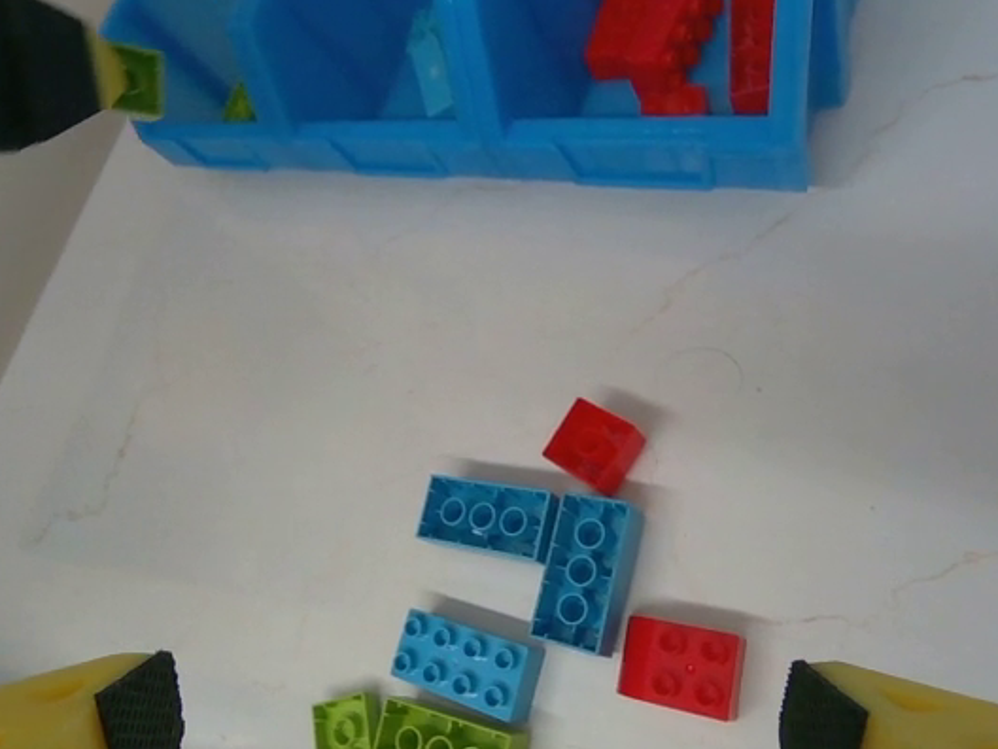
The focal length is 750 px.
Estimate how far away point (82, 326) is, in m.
0.593
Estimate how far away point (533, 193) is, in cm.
41.6
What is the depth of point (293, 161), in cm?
47.7
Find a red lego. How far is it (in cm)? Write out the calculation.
Pixel: (687, 668)
Edge pixels: (623, 656), (740, 679)
Apparent span = √((740 - 623)² + (679 - 656)²) = 119 px
Real span ≈ 4.5 cm
Depth = focal length × real span / apparent span = 750 × 4.5 / 119 = 28.4 cm
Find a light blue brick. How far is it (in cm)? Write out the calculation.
Pixel: (484, 517)
Edge pixels: (481, 549), (494, 482)
Apparent span = √((494 - 481)² + (549 - 482)²) = 68 px
Real span ≈ 3.1 cm
Depth = focal length × real span / apparent span = 750 × 3.1 / 68 = 34.2 cm
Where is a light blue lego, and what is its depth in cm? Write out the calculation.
Pixel: (484, 672)
Edge pixels: (399, 647), (535, 688)
Apparent span = √((535 - 399)² + (688 - 647)²) = 142 px
Real span ≈ 6.5 cm
Depth = focal length × real span / apparent span = 750 × 6.5 / 142 = 34.3 cm
